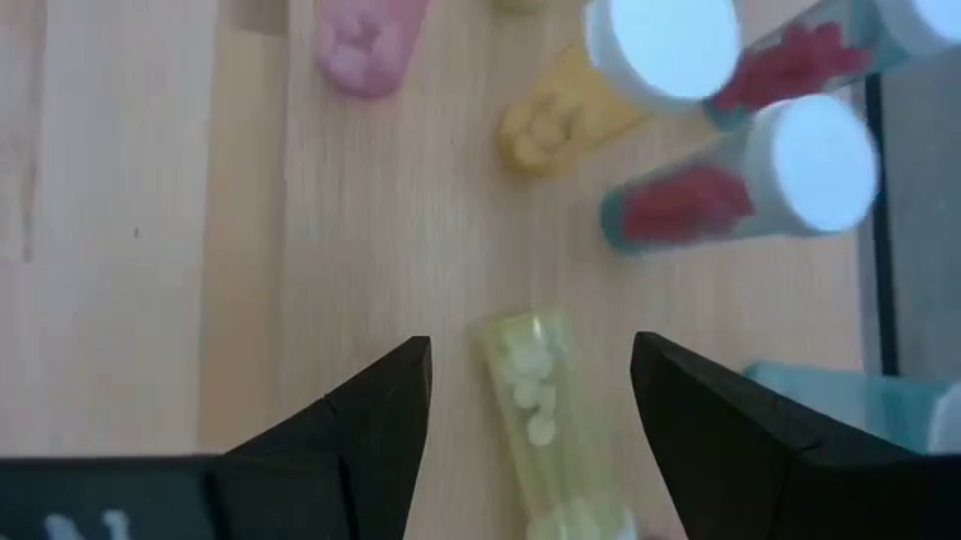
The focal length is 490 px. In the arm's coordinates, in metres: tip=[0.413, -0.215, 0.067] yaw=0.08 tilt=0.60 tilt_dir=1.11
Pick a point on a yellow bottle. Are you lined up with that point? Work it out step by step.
Yellow bottle: at (529, 393)
Spot straight below the gripper: (496, 354)
Gap right in the image ~ 0.010 m
Gap up in the image ~ -0.011 m
Image right, in the arm's axes = (cos(yaw), sin(yaw)) = (cos(0.08), sin(0.08)) = (0.997, 0.080)
Image up, in the arm's axes = (-sin(yaw), cos(yaw)) = (-0.080, 0.997)
Move = gap right * image right + gap up * image up = 0.010 * (0.997, 0.080) + (-0.011) * (-0.080, 0.997) = (0.011, -0.010) m
New position = tip + move = (0.413, -0.215) + (0.011, -0.010) = (0.424, -0.225) m
Distance to move = sqrt(0.011**2 + (-0.010)**2) = 0.015 m
Lined up (within 0.02 m)? 0.015 < 0.02, so yes
